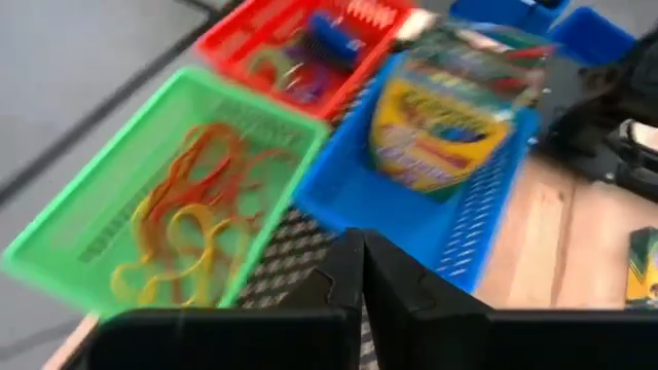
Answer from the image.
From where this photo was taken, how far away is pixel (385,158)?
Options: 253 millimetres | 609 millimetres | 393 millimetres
253 millimetres
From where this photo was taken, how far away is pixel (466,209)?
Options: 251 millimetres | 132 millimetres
251 millimetres
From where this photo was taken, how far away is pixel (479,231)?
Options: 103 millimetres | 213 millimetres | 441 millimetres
213 millimetres
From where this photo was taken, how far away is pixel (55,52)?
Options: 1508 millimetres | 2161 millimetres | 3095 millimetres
1508 millimetres
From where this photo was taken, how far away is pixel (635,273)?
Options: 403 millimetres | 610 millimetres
403 millimetres
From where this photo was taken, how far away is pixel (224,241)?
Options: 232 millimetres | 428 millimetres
232 millimetres
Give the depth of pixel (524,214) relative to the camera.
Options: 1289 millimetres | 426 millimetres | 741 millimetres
426 millimetres
